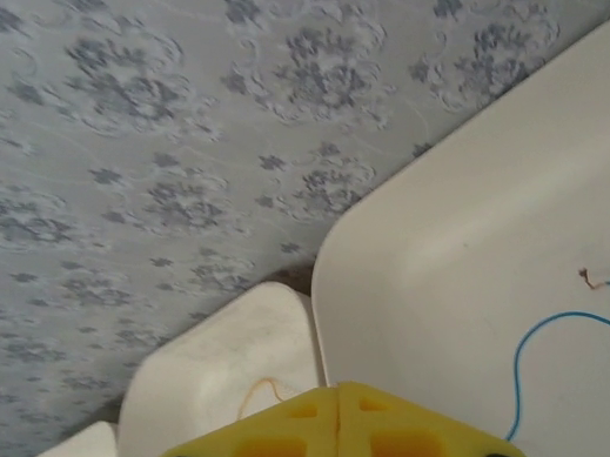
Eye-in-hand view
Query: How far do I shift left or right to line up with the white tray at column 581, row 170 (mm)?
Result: right by 141
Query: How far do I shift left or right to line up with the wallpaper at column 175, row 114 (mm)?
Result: left by 74
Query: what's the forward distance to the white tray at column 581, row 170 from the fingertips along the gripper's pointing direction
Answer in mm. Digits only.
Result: 181
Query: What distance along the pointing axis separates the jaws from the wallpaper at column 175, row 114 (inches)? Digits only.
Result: 5.8
